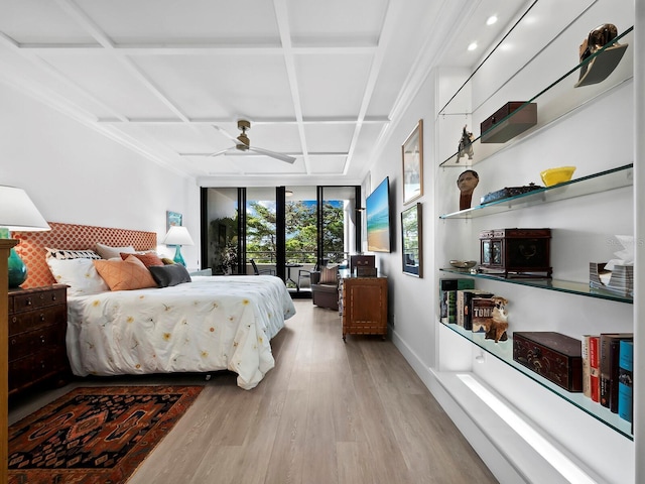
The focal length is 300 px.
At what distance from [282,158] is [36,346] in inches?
117

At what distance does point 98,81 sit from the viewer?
273 cm

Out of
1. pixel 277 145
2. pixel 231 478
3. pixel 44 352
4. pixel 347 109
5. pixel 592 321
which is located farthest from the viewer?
pixel 277 145

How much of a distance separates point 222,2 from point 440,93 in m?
1.61

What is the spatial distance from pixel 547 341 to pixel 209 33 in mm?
2735

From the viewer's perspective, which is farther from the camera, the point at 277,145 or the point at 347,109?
the point at 277,145

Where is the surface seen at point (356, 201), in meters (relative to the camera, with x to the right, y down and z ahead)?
(0.77, -0.93, 6.84)

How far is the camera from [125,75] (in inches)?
104

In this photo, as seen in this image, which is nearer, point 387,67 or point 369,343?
point 387,67

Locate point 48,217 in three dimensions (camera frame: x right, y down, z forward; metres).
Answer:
(-2.74, -0.25, 3.02)

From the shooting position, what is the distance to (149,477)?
1494mm

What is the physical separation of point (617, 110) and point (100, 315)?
11.4 feet

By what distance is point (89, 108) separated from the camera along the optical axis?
324cm

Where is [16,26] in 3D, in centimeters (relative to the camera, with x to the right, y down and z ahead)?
(-206, -145, 203)

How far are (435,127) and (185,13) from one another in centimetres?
187

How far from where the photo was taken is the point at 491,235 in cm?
162

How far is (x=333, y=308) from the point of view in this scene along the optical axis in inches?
214

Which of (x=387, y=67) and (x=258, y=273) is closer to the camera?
(x=387, y=67)

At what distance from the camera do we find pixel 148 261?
3691 millimetres

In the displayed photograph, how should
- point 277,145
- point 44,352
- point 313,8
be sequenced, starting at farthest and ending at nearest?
point 277,145 → point 44,352 → point 313,8

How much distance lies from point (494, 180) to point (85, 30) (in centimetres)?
295

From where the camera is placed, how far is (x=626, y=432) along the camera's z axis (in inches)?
34.7

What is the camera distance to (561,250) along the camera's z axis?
1418 millimetres
